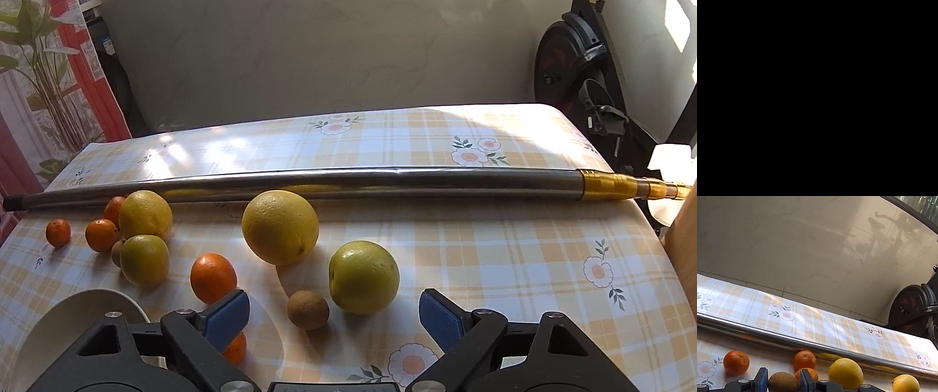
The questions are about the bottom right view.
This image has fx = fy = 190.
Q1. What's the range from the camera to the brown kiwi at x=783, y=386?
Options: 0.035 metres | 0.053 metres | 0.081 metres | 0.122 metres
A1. 0.122 metres

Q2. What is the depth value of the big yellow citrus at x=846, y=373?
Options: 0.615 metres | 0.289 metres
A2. 0.289 metres

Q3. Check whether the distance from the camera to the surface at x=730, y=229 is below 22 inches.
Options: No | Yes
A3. No

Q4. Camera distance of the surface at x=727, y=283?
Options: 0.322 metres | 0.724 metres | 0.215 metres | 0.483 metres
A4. 0.483 metres

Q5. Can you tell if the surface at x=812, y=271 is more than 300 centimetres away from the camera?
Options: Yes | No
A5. No

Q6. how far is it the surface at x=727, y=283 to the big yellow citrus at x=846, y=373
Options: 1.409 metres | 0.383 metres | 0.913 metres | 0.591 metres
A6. 0.383 metres

